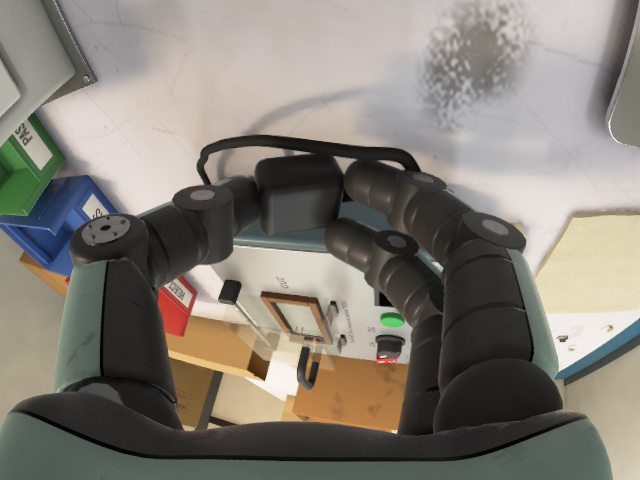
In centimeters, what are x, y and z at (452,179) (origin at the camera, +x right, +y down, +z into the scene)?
(9.9, -4.5, 22.9)

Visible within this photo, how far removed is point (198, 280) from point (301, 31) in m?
0.416

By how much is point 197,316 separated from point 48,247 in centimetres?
34.2

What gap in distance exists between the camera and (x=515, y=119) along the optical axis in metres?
0.174

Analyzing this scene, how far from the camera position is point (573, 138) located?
168 mm

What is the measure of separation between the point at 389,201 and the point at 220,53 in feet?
0.485

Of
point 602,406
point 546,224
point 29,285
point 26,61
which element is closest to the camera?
point 26,61

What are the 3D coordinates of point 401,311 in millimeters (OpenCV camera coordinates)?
(32, 28, 124)

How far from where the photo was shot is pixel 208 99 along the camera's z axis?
21.2 cm

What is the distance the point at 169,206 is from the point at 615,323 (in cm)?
58.4

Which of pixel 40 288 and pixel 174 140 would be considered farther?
pixel 40 288

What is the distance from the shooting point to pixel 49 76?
169mm

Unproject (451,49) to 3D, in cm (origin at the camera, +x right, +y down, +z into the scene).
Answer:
(7.3, -10.5, 15.0)

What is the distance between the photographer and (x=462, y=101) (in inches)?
6.92

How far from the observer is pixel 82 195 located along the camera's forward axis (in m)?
0.307

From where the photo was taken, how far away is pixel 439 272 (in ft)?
0.410

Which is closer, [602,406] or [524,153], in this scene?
[524,153]

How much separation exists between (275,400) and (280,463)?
138.88 inches

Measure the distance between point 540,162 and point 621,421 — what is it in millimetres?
3561

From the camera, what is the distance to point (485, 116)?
0.588 feet

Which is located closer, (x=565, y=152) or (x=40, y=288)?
(x=565, y=152)

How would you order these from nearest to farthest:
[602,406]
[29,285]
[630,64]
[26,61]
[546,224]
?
[630,64]
[26,61]
[546,224]
[29,285]
[602,406]

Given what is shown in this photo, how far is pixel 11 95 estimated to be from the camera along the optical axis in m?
0.136
